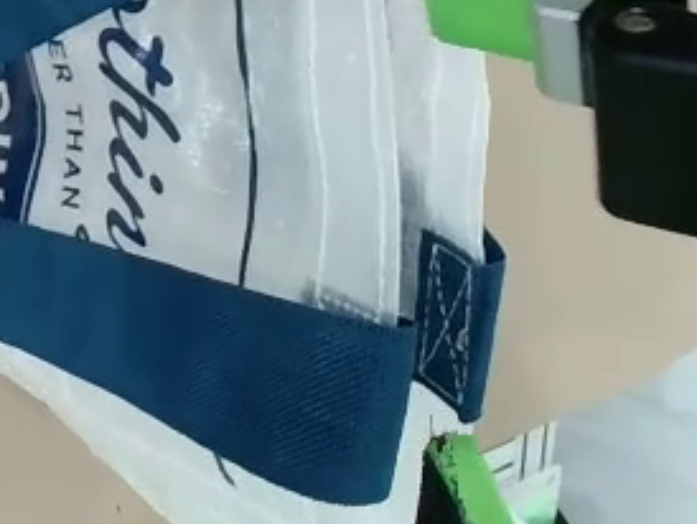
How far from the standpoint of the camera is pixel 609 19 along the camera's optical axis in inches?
4.77

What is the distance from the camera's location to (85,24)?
0.230m

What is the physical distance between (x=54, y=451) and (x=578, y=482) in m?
1.421

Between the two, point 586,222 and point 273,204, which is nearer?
point 273,204

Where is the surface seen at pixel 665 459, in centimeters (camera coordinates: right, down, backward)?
(55.7, 34.0, -152.0)

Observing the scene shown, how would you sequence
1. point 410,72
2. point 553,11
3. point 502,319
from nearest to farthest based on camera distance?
point 553,11, point 410,72, point 502,319

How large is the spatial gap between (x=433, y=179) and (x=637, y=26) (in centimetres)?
7.0

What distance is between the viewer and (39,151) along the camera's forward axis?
0.851 ft

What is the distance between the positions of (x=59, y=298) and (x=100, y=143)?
0.046m

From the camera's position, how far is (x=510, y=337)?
25.42 inches

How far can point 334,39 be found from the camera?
0.177 m

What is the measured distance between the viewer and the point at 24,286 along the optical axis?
26.0 cm

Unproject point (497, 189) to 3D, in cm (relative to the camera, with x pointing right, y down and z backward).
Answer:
(10.0, -4.7, -60.5)

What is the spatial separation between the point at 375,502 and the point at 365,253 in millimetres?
51

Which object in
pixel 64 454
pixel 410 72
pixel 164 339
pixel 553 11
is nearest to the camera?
pixel 553 11

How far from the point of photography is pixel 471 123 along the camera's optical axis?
0.179 m

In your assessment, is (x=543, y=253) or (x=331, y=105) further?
(x=543, y=253)

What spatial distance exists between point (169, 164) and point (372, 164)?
68mm

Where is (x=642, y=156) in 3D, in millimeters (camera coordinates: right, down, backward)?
(41, -14, -124)

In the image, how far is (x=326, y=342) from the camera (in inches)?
7.28

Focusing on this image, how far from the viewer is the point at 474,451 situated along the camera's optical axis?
137 millimetres

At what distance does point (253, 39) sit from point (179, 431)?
3.78 inches

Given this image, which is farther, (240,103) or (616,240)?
(616,240)
